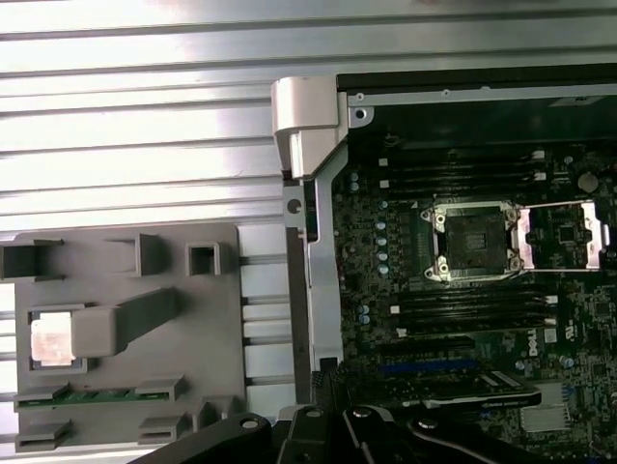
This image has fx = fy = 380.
From the camera, how far is the socket at pixel (474, 243)?
A. 0.59 metres
B. 0.36 metres
B.
How far off is the cpu at pixel (52, 338) from whoever took this picture?
A. 0.35 metres
B. 0.72 metres
A.
Let me know the depth of pixel (353, 156).
A. 0.21 metres
B. 0.37 metres
B.
Checking: how far is the socket at pixel (474, 243) from the cpu at pixel (52, 338)?
A. 0.78 metres
B. 0.41 metres
B.
